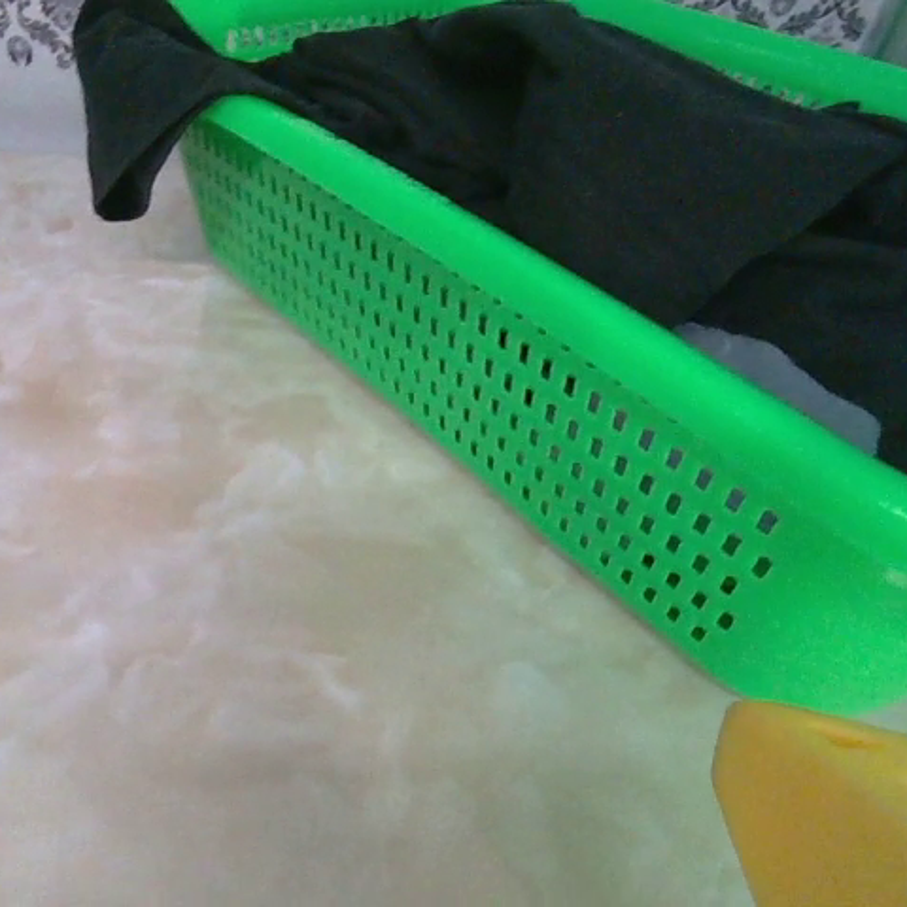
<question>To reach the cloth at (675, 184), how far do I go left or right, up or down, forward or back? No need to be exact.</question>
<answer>right: 0.08 m, up: 0.05 m and forward: 0.13 m</answer>
